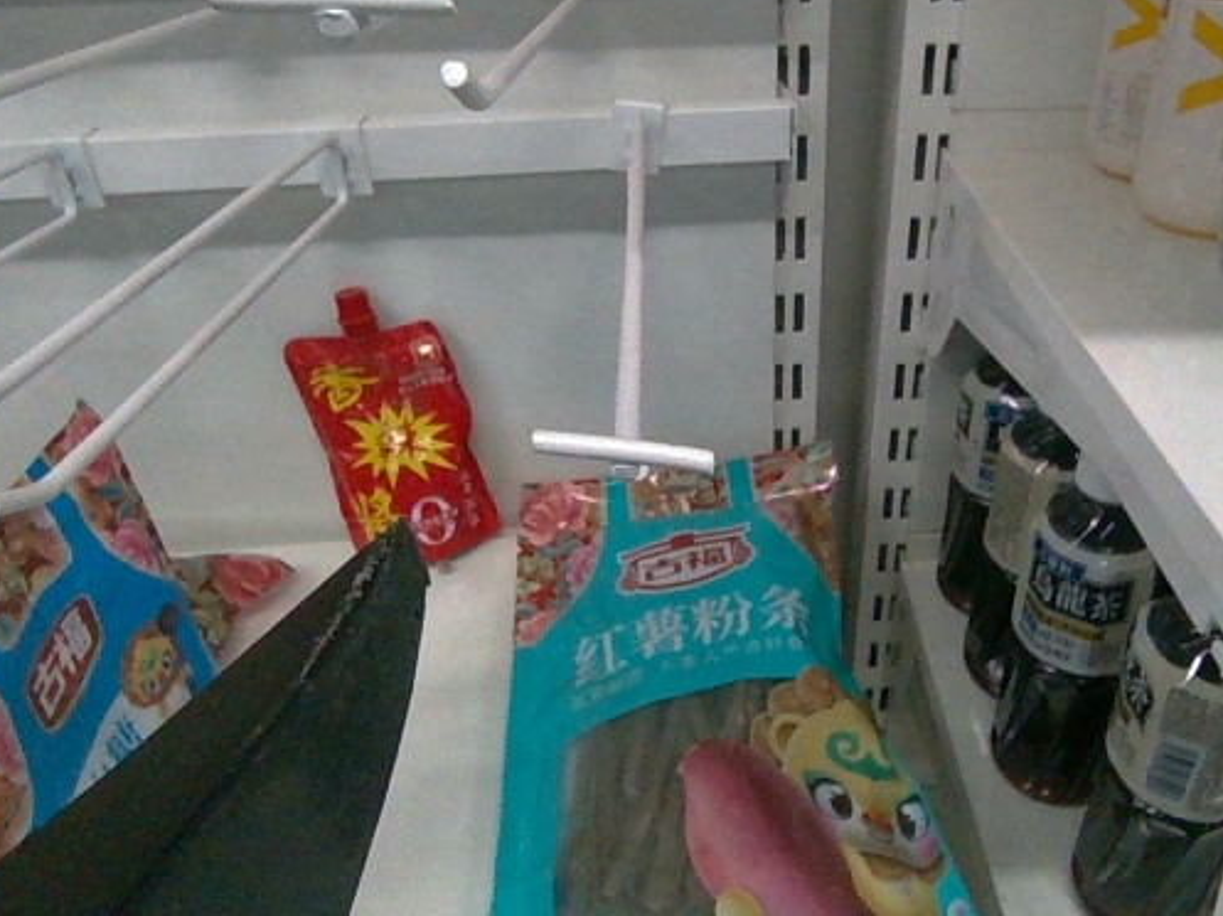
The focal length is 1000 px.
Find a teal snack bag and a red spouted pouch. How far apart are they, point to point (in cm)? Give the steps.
Teal snack bag: pixel (700, 762), depth ≈ 42.1 cm
Red spouted pouch: pixel (382, 392), depth ≈ 56.1 cm
Offset across the image ≈ 23.9 cm
Depth offset = 56.1 − 42.1 = 14.0 cm
Distance = √(offset across the image² + depth offset²) = √(23.9² + 14.0²) = 27.7 cm
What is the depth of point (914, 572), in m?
0.683
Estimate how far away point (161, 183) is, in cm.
46.9
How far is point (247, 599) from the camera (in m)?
0.545
